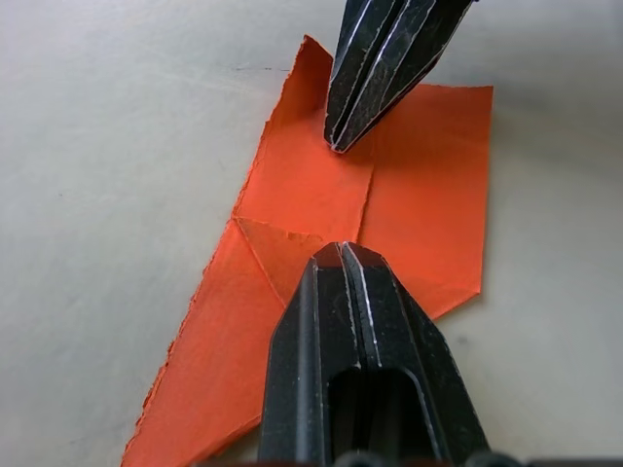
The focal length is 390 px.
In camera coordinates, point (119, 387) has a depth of 0.087 m.
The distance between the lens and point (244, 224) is 0.109 m.
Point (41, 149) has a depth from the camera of 0.125 m.
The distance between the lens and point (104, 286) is 0.101 m.
